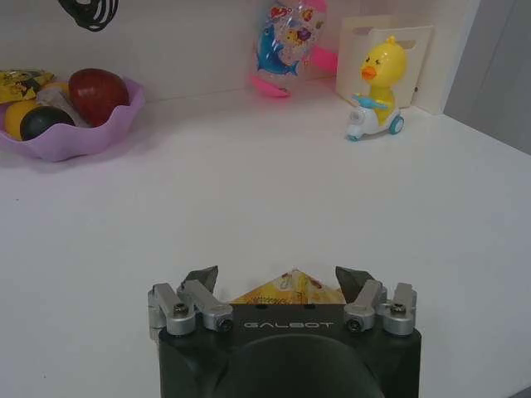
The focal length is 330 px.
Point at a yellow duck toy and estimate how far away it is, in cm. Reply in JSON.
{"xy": [384, 65], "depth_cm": 39.3}
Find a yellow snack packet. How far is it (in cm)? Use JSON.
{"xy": [19, 84], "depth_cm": 41.7}
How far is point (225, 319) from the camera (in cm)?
12.4
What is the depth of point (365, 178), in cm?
36.9
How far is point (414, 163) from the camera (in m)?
0.391
